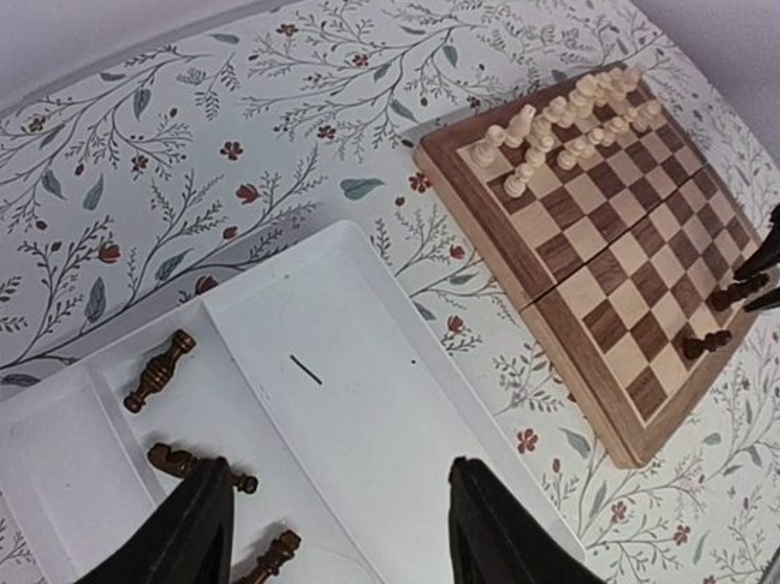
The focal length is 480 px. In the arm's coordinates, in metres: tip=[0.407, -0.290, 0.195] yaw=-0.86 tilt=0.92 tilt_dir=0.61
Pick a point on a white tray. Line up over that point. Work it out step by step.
White tray: at (351, 453)
Going straight down, the gripper lands at: (299, 470)
Gap right in the image ≈ 0.032 m
Gap up in the image ≈ 0.011 m
Image right, in the arm's axes = (cos(yaw), sin(yaw)) = (cos(-0.86), sin(-0.86)) = (0.652, -0.758)
Image up, in the arm's axes = (-sin(yaw), cos(yaw)) = (0.758, 0.652)
Move = gap right × image right + gap up × image up = 0.032 × (0.652, -0.758) + 0.011 × (0.758, 0.652) = (0.029, -0.017) m
Goal = tip + move = (0.407, -0.290) + (0.029, -0.017) = (0.436, -0.307) m
Distance to move = √(0.029² + (-0.017)²) = 0.034 m
Lined up before the move (within 0.02 m)? 0.034 ≥ 0.02, so no
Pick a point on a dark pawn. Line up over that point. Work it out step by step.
Dark pawn: at (694, 347)
Going straight down, the gripper lands at: (299, 470)
Gap right in the image ≈ 0.286 m
Gap up in the image ≈ 0.061 m
Image right, in the arm's axes = (cos(yaw), sin(yaw)) = (cos(-0.86), sin(-0.86)) = (0.652, -0.758)
Image up, in the arm's axes = (-sin(yaw), cos(yaw)) = (0.758, 0.652)
Move = gap right × image right + gap up × image up = 0.286 × (0.652, -0.758) + 0.061 × (0.758, 0.652) = (0.233, -0.177) m
Goal = tip + move = (0.407, -0.290) + (0.233, -0.177) = (0.640, -0.467) m
Distance to move = √(0.233² + (-0.177)²) = 0.293 m
Lined up before the move (within 0.02 m)? 0.293 ≥ 0.02, so no
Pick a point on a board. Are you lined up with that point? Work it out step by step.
Board: at (616, 245)
Going straight down, the gripper lands at: (299, 470)
Gap right in the image ≈ 0.232 m
Gap up in the image ≈ 0.146 m
Image right, in the arm's axes = (cos(yaw), sin(yaw)) = (cos(-0.86), sin(-0.86)) = (0.652, -0.758)
Image up, in the arm's axes = (-sin(yaw), cos(yaw)) = (0.758, 0.652)
Move = gap right × image right + gap up × image up = 0.232 × (0.652, -0.758) + 0.146 × (0.758, 0.652) = (0.262, -0.081) m
Goal = tip + move = (0.407, -0.290) + (0.262, -0.081) = (0.669, -0.371) m
Distance to move = √(0.262² + (-0.081)²) = 0.274 m
Lined up (within 0.02 m)? 0.274 ≥ 0.02, so no
